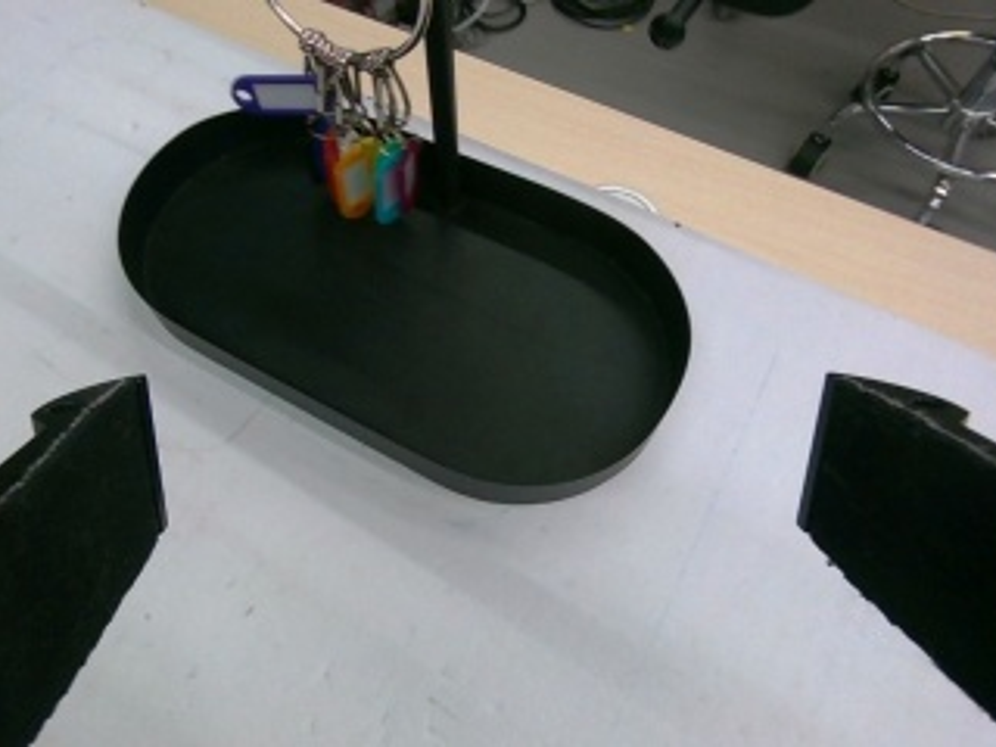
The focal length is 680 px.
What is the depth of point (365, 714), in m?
0.268
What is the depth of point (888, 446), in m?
0.079
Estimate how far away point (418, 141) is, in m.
0.352
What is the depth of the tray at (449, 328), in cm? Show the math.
Physical size ≈ 29.6 cm
Opposite edges: (160, 152), (658, 422)
Apparent size = sqrt((658 - 160)^2 + (422 - 152)^2) = 566 px
Depth = focal length * physical size / apparent size = 680 * 29.6 / 566 = 35.6 cm
